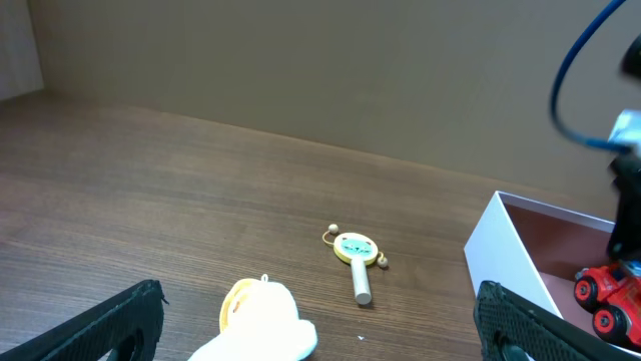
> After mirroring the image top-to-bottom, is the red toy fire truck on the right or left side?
right
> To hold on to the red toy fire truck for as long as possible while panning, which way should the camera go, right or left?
right
